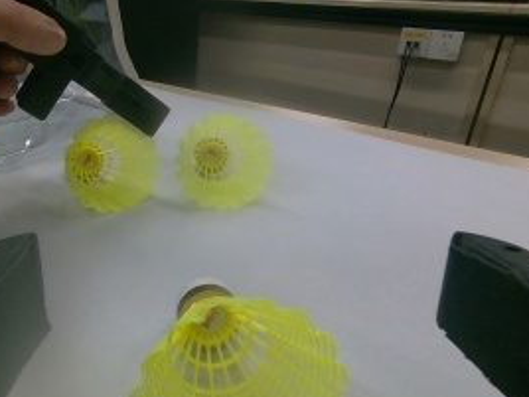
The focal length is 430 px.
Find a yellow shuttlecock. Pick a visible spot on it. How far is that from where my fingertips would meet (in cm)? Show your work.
Where the fingertips would meet: pixel (236, 245), depth ~ 11.2 cm
Yellow shuttlecock: pixel (111, 162), depth ~ 28.5 cm
Ahead = object depth - fingertip depth = 28.5 - 11.2 = 17.3 cm
Right of the fingertips ~ -6.9 cm
Down from the fingertips ~ -4.5 cm
Distance = sqrt(ahead**2 + right**2 + down**2) = sqrt(17.3**2 + (-6.9)**2 + (-4.5)**2) = 19.2 cm
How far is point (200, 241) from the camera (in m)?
0.256
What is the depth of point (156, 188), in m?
0.318
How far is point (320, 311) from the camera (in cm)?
20.5
